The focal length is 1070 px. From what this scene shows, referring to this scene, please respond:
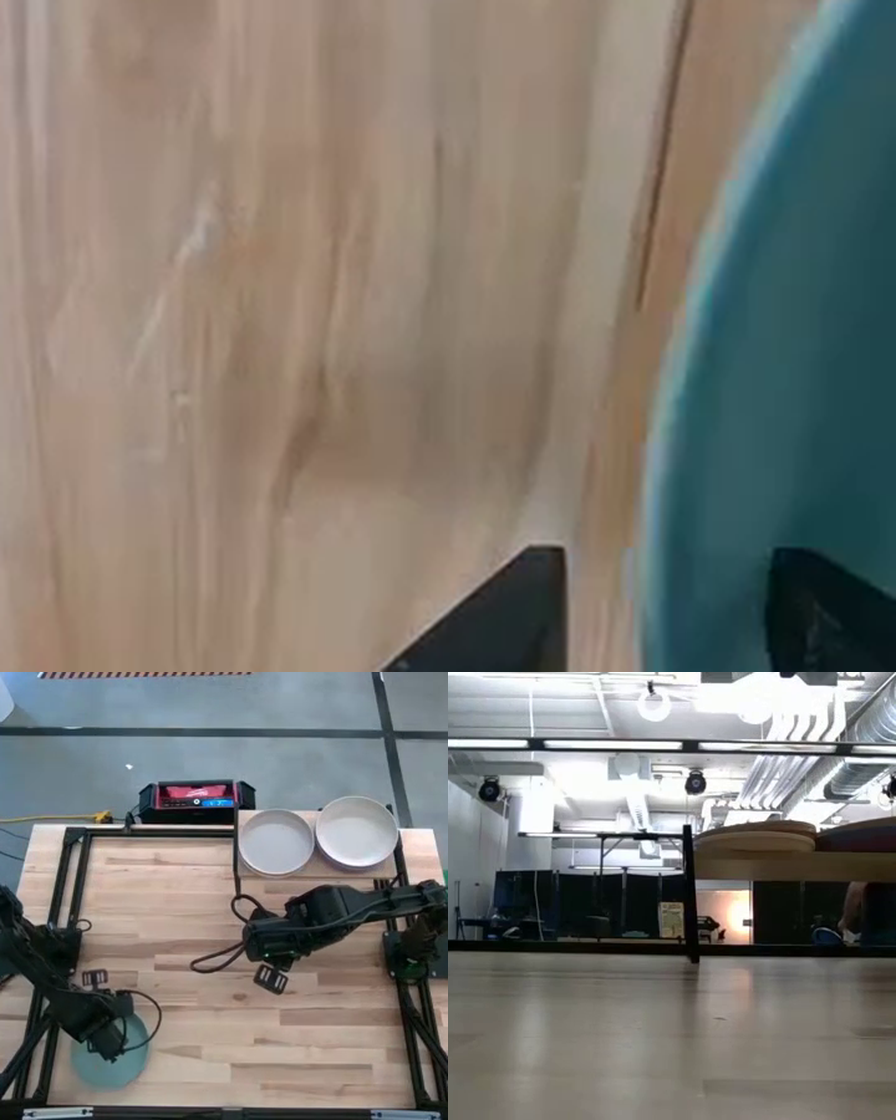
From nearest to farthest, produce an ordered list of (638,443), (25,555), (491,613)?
(491,613)
(638,443)
(25,555)

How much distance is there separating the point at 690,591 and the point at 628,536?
18 mm

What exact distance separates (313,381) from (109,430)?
1.10 inches

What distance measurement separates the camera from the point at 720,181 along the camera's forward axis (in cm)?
9.9

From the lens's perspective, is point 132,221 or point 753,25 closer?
point 753,25

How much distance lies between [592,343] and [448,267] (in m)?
0.017

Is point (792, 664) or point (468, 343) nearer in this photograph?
point (792, 664)

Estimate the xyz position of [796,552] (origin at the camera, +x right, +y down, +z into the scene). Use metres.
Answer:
(0.033, 0.021, 0.098)

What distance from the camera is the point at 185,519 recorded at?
132mm

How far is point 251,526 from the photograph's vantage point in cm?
12.9

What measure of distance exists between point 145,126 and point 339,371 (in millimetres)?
32

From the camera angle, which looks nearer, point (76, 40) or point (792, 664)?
point (792, 664)

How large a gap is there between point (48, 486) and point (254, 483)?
29 mm

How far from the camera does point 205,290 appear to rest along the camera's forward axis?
12.0 cm

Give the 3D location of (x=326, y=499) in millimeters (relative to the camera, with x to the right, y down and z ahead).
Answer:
(-14, 19, 125)

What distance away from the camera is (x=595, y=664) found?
0.394ft

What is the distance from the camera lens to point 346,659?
0.132 metres

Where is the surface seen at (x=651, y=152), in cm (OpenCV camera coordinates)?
(1.9, -1.7, 10.0)

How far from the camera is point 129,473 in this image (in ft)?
0.435

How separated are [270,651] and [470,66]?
0.251 feet

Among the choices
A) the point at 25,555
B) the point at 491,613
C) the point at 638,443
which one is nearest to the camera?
the point at 491,613

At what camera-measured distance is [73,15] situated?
11.5 cm

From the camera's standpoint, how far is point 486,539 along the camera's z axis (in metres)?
0.120
